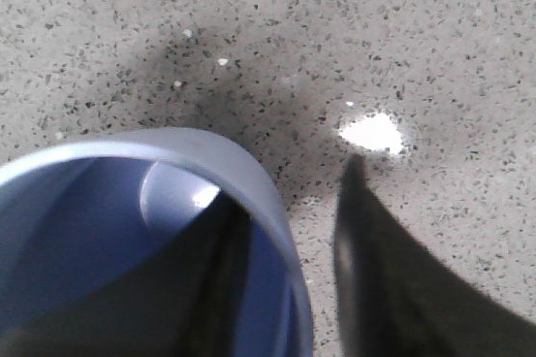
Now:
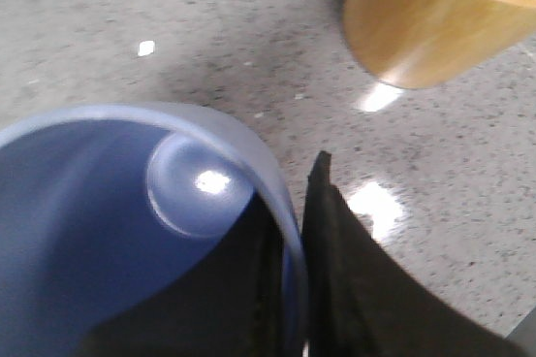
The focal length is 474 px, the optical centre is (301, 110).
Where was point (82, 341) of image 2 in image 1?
on the gripper
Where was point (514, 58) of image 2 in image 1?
out of view
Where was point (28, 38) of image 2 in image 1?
out of view
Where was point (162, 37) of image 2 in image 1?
out of view
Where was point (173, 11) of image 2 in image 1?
out of view
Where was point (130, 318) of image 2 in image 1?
on the gripper
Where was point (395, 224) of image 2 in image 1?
out of view
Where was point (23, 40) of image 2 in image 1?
out of view
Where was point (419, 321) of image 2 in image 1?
on the gripper
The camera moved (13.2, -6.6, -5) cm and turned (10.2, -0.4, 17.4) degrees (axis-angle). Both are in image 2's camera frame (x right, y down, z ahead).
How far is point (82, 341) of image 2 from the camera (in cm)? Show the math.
In image 1: it moves with the camera, so can't triangulate
Estimated depth ≈ 5.3 cm
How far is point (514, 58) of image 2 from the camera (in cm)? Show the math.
In image 1: out of view, so can't triangulate
Estimated depth ≈ 26.4 cm
